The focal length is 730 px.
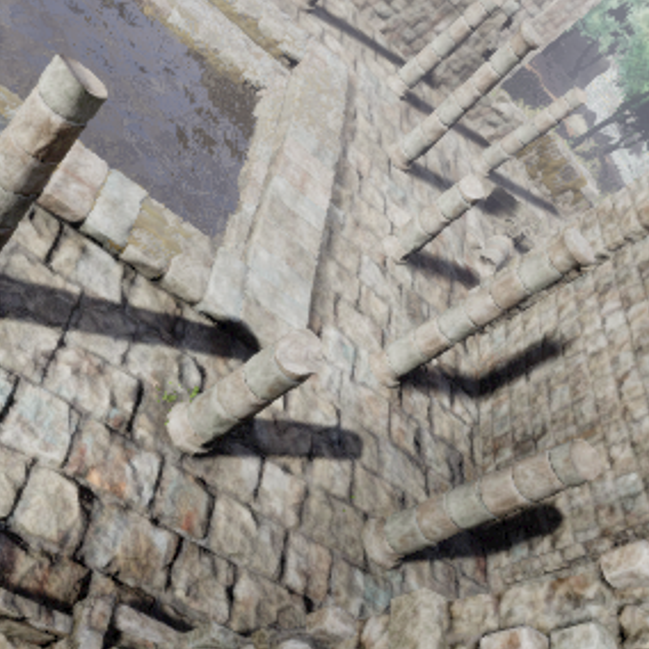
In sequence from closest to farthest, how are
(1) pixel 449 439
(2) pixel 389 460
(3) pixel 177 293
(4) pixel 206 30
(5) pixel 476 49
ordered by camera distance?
(3) pixel 177 293 < (2) pixel 389 460 < (1) pixel 449 439 < (4) pixel 206 30 < (5) pixel 476 49

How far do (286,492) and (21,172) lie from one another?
5605 mm

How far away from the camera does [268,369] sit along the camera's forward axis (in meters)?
7.99

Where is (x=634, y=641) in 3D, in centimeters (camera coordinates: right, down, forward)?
(203, 212, 505)

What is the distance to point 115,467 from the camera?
26.8ft

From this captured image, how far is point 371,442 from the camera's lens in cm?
1190

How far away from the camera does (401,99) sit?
20.5 metres

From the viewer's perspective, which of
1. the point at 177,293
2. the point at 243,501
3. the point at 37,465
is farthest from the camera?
the point at 177,293

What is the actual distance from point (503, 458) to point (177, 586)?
7.67 meters

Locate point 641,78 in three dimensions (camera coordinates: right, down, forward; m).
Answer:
(15.14, -11.88, 37.95)

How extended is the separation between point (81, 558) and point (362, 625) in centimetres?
302

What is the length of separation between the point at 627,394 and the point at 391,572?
16.7 ft

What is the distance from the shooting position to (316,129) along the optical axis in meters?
15.3

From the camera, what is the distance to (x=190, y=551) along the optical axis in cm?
833

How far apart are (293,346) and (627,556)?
393cm

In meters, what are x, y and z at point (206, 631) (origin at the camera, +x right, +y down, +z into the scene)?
(-1.13, 2.91, 6.71)

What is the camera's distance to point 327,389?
11772mm

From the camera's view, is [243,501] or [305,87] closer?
[243,501]

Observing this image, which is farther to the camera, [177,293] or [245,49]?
[245,49]

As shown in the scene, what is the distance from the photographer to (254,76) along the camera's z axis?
16.0 metres

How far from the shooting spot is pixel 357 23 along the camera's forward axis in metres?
21.1

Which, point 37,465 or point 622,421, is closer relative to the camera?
point 37,465

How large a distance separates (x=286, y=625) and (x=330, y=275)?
21.6ft
